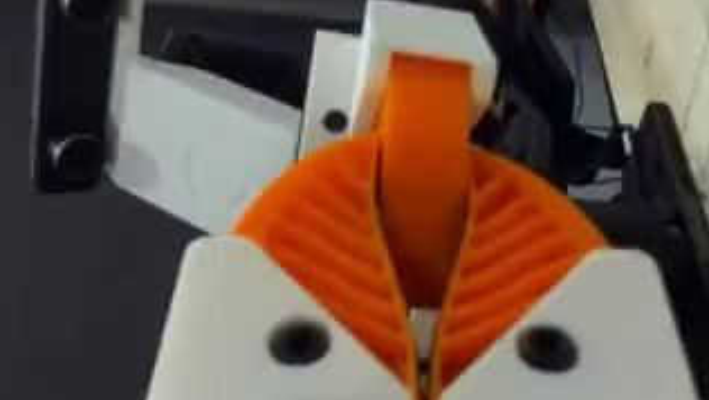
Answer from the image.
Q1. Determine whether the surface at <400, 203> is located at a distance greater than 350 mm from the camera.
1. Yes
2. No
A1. 2. No

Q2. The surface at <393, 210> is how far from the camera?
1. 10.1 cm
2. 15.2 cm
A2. 2. 15.2 cm

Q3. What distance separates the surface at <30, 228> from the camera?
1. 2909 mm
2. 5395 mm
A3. 1. 2909 mm

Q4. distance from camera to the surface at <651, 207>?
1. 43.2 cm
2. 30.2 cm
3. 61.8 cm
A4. 1. 43.2 cm

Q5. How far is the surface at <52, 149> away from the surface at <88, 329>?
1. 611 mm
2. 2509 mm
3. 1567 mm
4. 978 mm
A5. 2. 2509 mm

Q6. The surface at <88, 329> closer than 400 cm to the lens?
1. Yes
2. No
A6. 1. Yes

